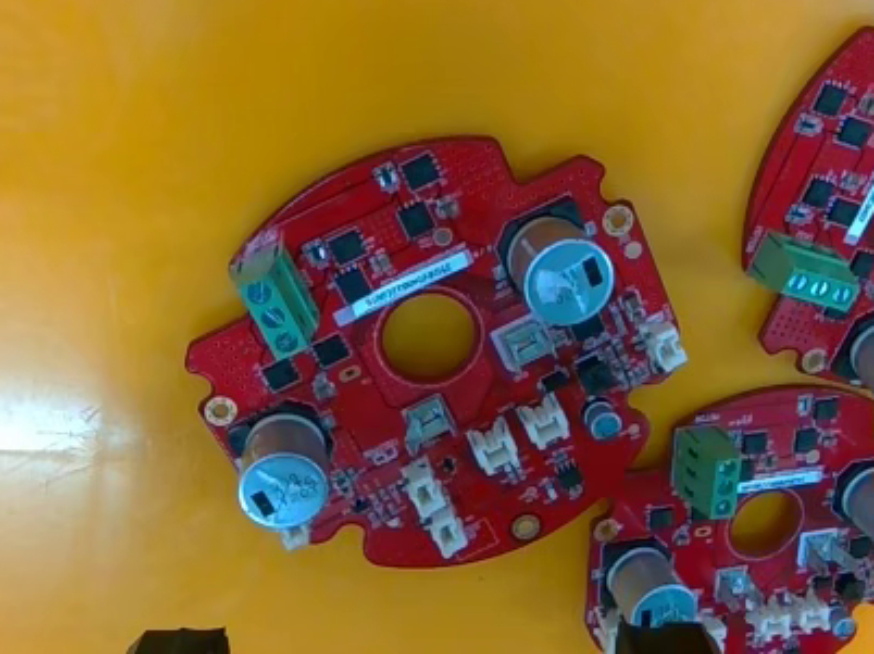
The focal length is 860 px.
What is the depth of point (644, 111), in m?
0.16
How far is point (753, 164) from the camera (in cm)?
17.2
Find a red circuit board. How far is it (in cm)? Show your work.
Location: (470, 200)
Edges: (223, 448), (653, 259)
Size in the image = √((653 - 223)² + (448 - 259)²) = 470 px
Real size ≈ 9.4 cm
Depth = focal length · real size / size in the image = 860 · 9.4 / 470 = 17.2 cm
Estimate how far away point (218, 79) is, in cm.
14.4
